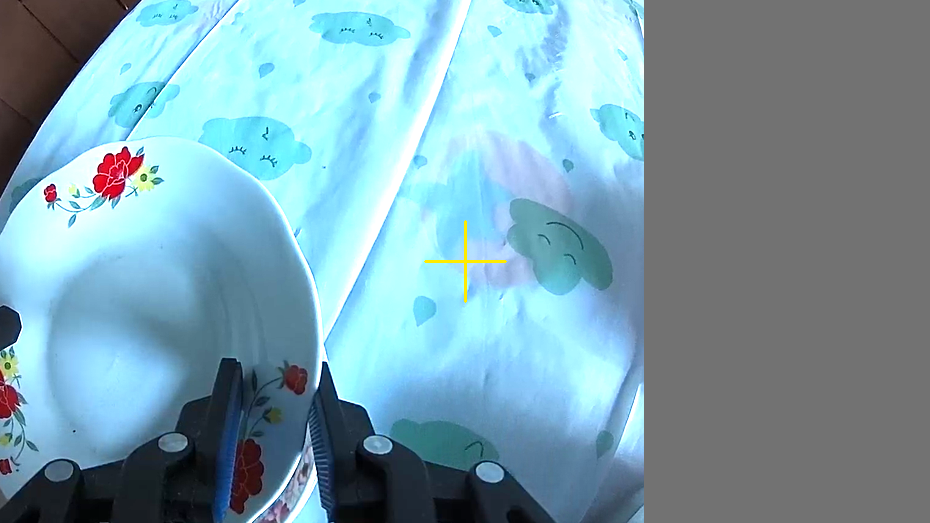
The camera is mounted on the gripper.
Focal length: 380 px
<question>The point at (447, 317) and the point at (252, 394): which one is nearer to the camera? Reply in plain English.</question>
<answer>The closer one is the point at (252, 394).</answer>
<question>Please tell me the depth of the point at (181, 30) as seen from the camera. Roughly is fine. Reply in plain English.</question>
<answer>About 0.26m.</answer>
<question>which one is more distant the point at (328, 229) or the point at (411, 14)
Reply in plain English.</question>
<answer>The point at (411, 14) is deeper.</answer>
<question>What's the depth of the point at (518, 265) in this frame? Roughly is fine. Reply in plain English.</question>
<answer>The camera is 0.17m from the point at (518, 265).</answer>
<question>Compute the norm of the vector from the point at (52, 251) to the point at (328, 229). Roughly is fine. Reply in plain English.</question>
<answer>It comes to 0.14m.</answer>
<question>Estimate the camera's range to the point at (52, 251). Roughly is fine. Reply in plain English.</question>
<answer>Estimated at 0.14m.</answer>
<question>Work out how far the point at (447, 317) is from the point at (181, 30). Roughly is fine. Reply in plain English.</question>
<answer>Approximately 0.29m.</answer>
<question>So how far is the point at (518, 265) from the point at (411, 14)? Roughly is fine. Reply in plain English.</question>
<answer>I get 0.19m.</answer>
